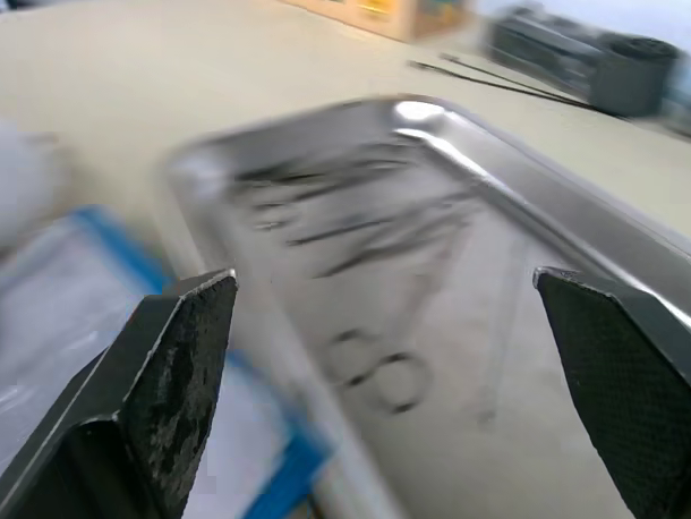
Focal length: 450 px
Query: Okay, how far behind the spot at x=577, y=110 does the spot at x=452, y=61 sit?
Options: 53 centimeters | 27 centimeters | 7 centimeters | 14 centimeters
Result: 7 centimeters
Query: Okay, how far behind the spot at x=280, y=469 does the spot at x=431, y=240 sit?
Options: 11 centimeters | 4 centimeters | 18 centimeters | 6 centimeters
Result: 11 centimeters
Query: Camera distance of the spot at x=307, y=507?
Options: 4 centimeters | 7 centimeters | 13 centimeters
Result: 13 centimeters
Query: Seen from the camera, which is farther off, the spot at x=474, y=178 or the spot at x=211, y=209?
Options: the spot at x=474, y=178 | the spot at x=211, y=209
Result: the spot at x=474, y=178
Query: Estimate the true distance between the spot at x=431, y=240 and the spot at x=577, y=110.
Options: 24 centimeters | 14 centimeters
Result: 24 centimeters
Query: In the actual world, the spot at x=452, y=61 is how far from the spot at x=307, y=507?
Options: 44 centimeters | 90 centimeters | 183 centimeters
Result: 44 centimeters
